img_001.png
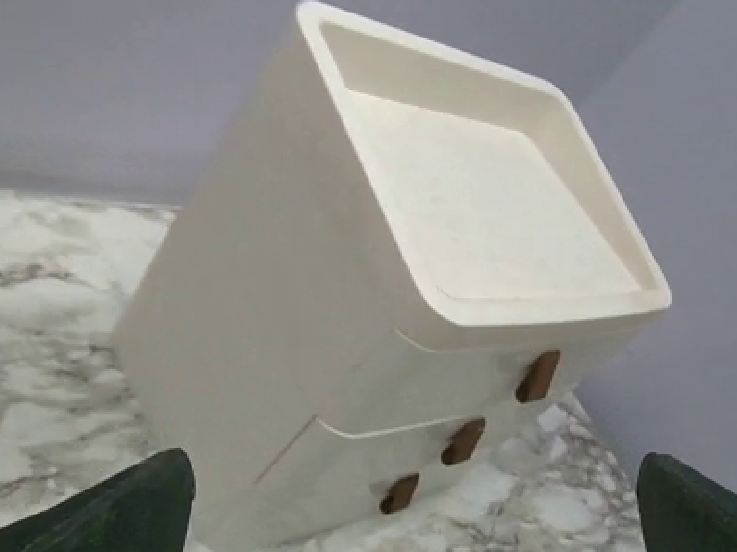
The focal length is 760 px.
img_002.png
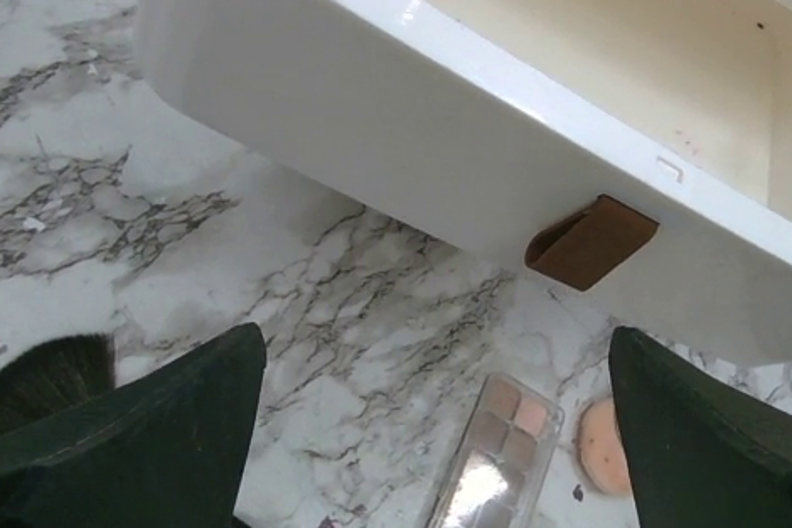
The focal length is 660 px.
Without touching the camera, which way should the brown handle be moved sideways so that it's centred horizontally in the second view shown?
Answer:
left
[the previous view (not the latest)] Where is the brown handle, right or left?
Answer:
right
